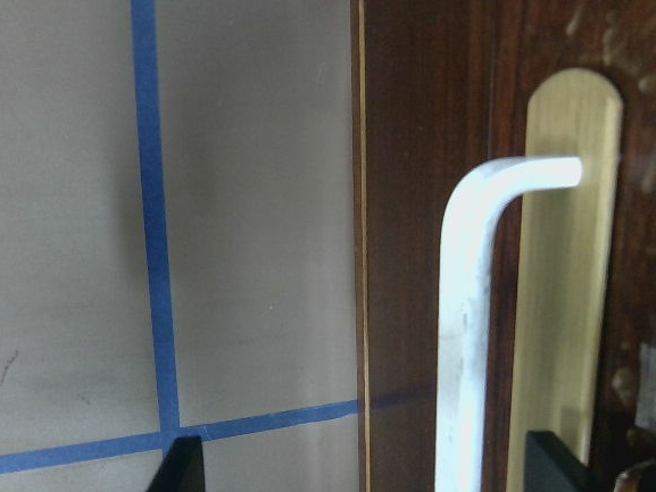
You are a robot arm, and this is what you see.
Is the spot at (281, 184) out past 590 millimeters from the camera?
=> Nope.
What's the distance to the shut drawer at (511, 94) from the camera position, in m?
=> It's about 0.157 meters away.
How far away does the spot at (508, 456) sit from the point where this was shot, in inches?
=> Close to 6.7 inches.
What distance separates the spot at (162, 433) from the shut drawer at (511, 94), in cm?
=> About 23.2 centimeters, straight-line.
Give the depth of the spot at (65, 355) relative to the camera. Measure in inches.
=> Approximately 9.8 inches.
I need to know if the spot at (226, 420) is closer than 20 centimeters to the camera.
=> Nope.
